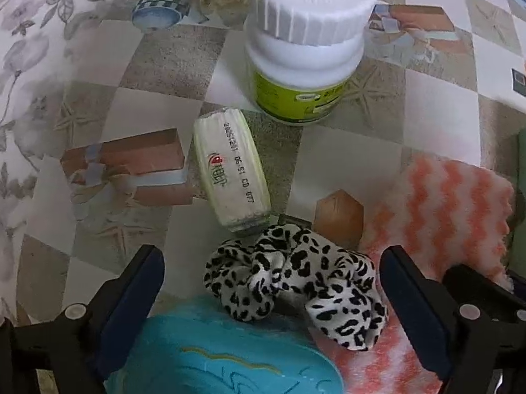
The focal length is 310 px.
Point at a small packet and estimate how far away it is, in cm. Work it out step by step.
Pixel: (231, 173)
Edge pixels: (213, 112), (247, 229)
Apparent size = √((247 - 213)² + (229 - 112)²) = 122 px
Physical size ≈ 5.0 cm
Depth = focal length × physical size / apparent size = 310 × 5.0 / 122 = 12.7 cm
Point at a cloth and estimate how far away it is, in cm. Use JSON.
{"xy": [436, 218], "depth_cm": 13.3}
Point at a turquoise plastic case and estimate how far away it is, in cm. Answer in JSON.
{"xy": [221, 388], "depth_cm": 7.8}
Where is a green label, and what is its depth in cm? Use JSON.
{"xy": [299, 101], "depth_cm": 14.6}
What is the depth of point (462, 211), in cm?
12.6
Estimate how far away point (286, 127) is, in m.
0.190
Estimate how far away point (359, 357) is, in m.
0.118
